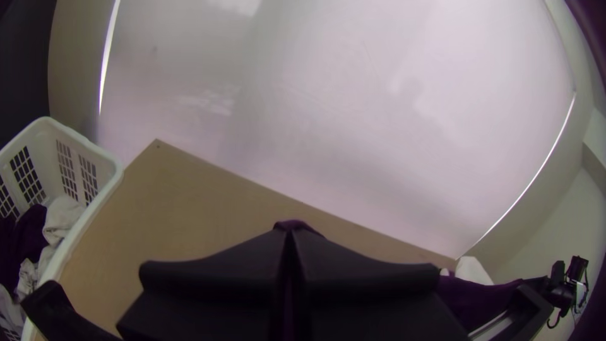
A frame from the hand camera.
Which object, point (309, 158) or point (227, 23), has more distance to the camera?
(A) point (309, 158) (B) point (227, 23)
(A)

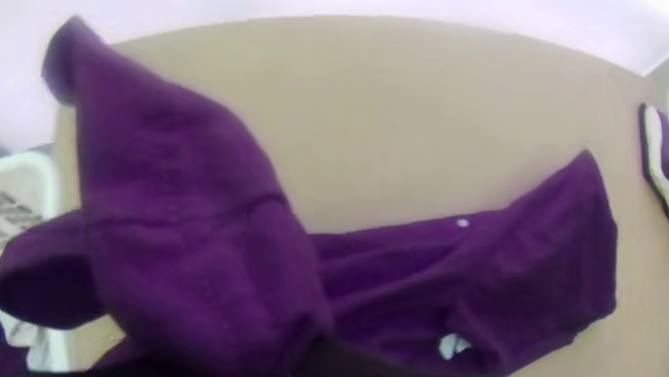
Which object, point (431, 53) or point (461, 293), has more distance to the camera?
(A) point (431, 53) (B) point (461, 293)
(A)

